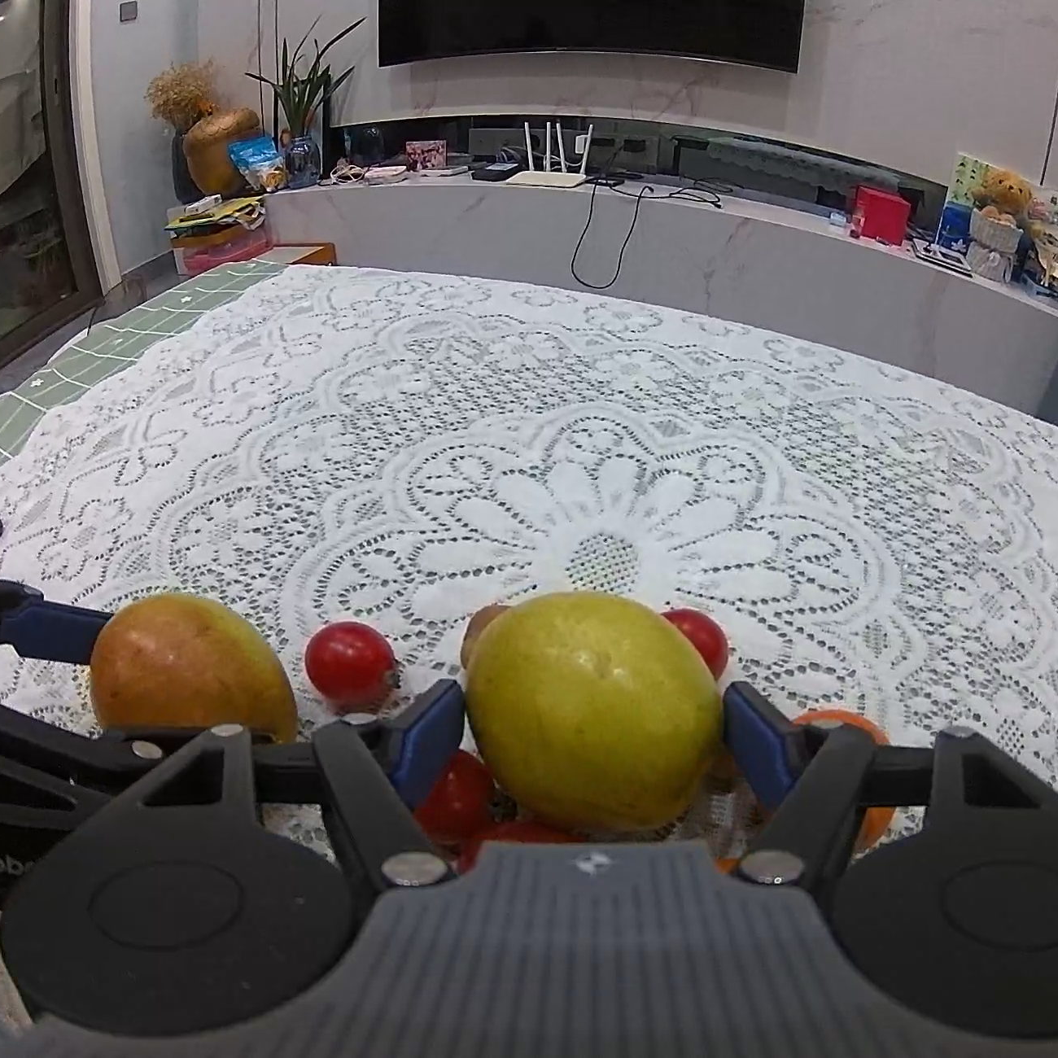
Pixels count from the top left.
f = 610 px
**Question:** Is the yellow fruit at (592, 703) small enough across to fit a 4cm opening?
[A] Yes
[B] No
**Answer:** B

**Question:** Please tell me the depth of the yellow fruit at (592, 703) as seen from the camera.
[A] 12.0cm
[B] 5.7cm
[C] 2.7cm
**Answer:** A

